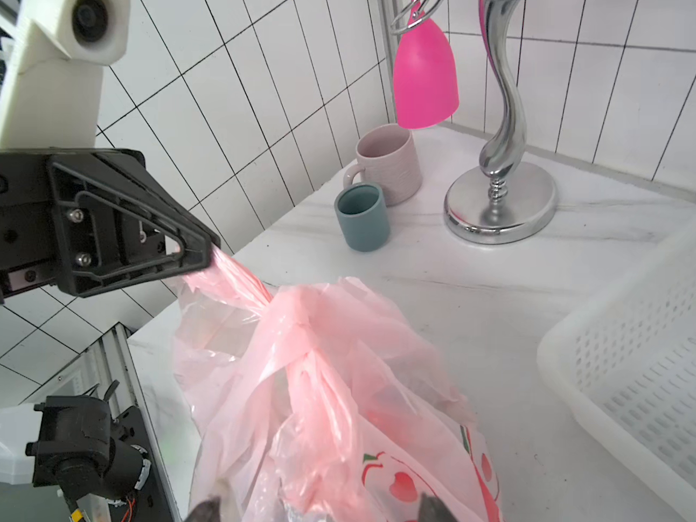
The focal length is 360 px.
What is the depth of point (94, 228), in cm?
18.4
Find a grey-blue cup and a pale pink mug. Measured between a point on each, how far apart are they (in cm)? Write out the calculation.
Grey-blue cup: pixel (360, 209), depth ≈ 57.3 cm
Pale pink mug: pixel (385, 151), depth ≈ 60.9 cm
Difference across the image ≈ 11.2 cm
Depth difference = 60.9 - 57.3 = 3.6 cm
Distance = sqrt(difference across the image^2 + depth difference^2) = sqrt(11.2^2 + 3.6^2) = 11.8 cm
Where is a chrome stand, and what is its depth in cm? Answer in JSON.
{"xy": [500, 200], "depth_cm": 51.2}
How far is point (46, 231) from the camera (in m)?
0.18
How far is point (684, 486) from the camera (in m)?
0.23
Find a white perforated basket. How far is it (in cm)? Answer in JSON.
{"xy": [694, 366], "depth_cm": 33.5}
